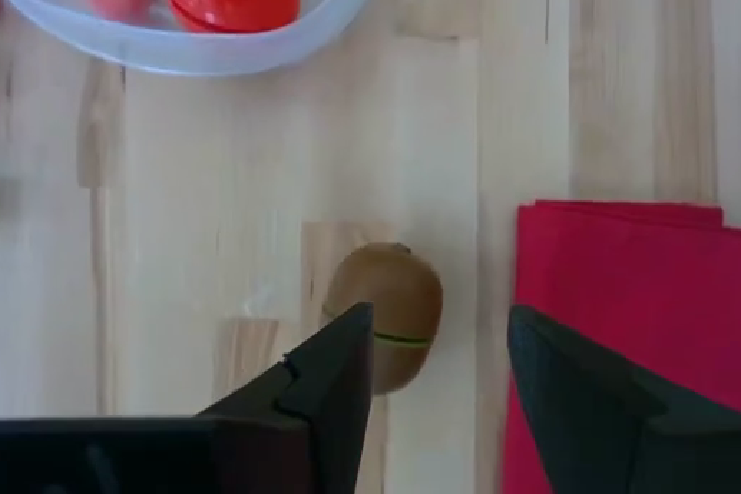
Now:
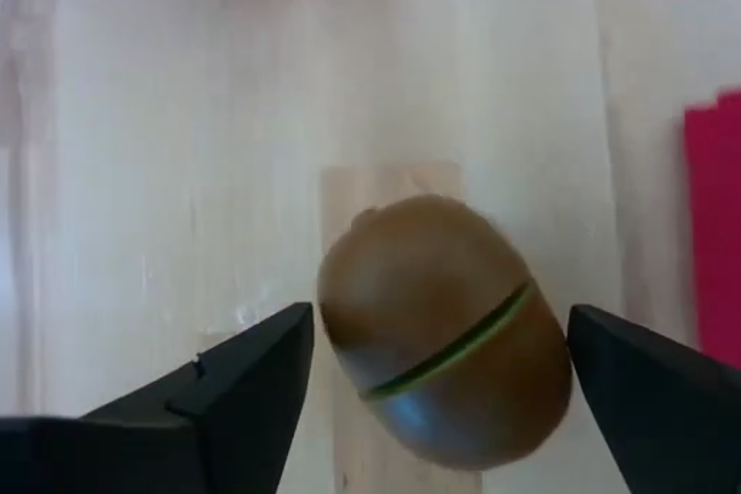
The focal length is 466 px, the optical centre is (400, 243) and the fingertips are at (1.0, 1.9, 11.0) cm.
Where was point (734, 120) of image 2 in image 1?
[542, 218]
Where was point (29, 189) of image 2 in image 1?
[104, 217]
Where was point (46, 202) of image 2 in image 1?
[116, 227]
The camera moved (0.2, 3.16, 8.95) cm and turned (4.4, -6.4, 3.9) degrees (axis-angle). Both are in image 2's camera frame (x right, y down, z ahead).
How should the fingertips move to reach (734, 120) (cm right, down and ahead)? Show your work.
In image 1: (542, 218)
Lens distortion: small
Corrected for the turn = (542, 218) rotated by (-4.4, 6.4, -3.9) degrees = (600, 242)
Shift in x = 600 − 734 = -134 px
Pixels from centre = 600 − 400 = 200 px
Depth = (focal length × move right − pixels from centre × move ahead) / shift = (466 × 0.2 − 200 × 8.95) / (-134) = (93.2 − 1790) / (-134) = -1696.8 / (-134) = 12.7 cm
Right of the camera = (x − centre x) × depth / focal length = (734 − 400) × 12.7 / 466 = 9.1 cm
Down from the camera = (y − centre y) × depth / focal length = (120 − 243) × 12.7 / 466 = -3.4 cm
Offset = (right, down, depth) − fingertips = (9.1, -3.4, 12.7) − (1.0, 1.9, 11.0) = (8.1, -5.3, 1.7) cm
Would closing now pinch that exact spot? no
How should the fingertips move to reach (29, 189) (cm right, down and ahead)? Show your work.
In image 1: (104, 217)
Lens distortion: small
Corrected for the turn = (104, 217) rotated by (-4.4, 6.4, -3.9) degrees = (173, 271)
Shift in x = 173 − 29 = 144 px
Pixels from centre = 173 − 400 = -227 px
Depth = (focal length × move right − pixels from centre × move ahead) / shift = (466 × 0.2 − (-227) × 8.95) / 144 = (93.2 − (-2031.65)) / 144 = 2124.85 / 144 = 14.8 cm
Right of the camera ≈ -12.0 cm
Down from the camera ≈ -1.7 cm
Offset = (right, down, depth) − fingertips = (-12.0, -1.7, 14.8) − (1.0, 1.9, 11.0) = (-13.0, -3.6, 3.8) cm
Would closing now pinch that exact spot? no
